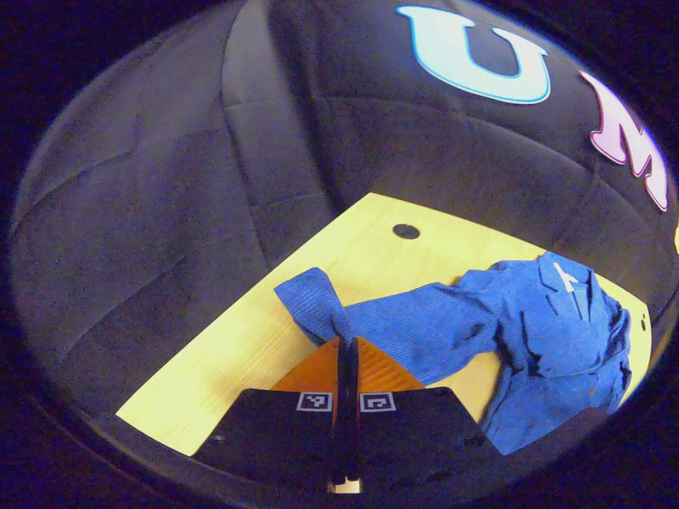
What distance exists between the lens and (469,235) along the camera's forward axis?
41.2cm

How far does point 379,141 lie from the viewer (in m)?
0.438

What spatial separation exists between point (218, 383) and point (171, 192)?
1.747 ft

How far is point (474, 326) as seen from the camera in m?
0.221

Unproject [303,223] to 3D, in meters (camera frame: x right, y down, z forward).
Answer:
(-0.118, -0.113, 0.719)

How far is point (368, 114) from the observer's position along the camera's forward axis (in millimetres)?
395

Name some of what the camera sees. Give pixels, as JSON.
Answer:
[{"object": "garment", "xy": [552, 339]}]

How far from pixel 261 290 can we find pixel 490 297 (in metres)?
0.307

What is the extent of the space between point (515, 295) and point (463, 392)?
174mm

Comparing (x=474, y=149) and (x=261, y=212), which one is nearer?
(x=474, y=149)

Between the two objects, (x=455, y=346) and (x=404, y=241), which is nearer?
(x=455, y=346)

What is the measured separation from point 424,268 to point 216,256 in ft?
1.935

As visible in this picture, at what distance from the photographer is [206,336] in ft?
0.758

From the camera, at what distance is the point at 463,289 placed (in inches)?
9.99

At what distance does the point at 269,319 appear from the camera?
259 mm

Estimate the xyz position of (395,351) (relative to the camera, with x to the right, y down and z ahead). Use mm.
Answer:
(55, 109, 198)

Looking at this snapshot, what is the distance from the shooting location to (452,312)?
0.777 feet

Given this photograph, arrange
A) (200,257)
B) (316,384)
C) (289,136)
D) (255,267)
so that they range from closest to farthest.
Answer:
(316,384) → (289,136) → (200,257) → (255,267)
